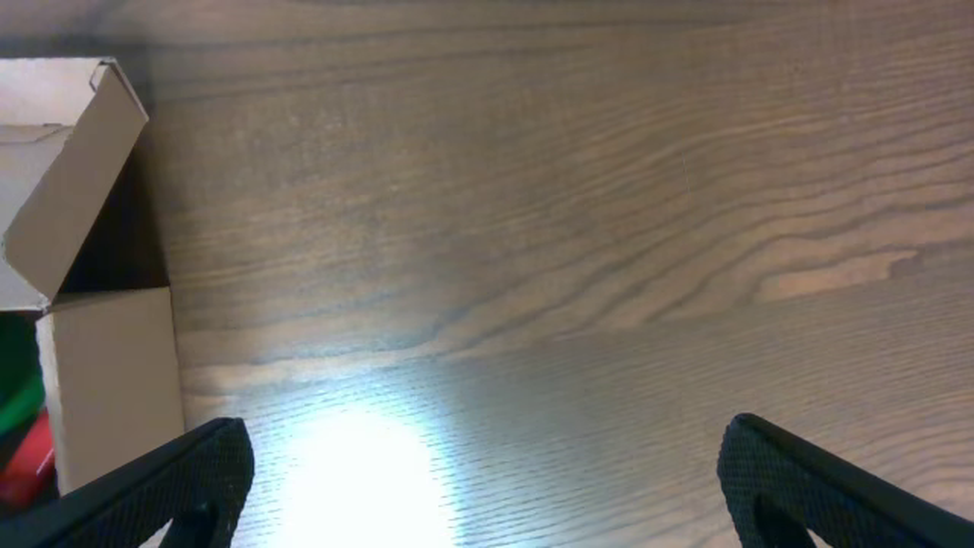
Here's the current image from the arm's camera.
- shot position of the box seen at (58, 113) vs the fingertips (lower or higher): Higher
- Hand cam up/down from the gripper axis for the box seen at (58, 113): Up
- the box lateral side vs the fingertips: Left
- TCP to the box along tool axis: 23.5 cm
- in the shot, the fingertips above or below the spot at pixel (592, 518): Above
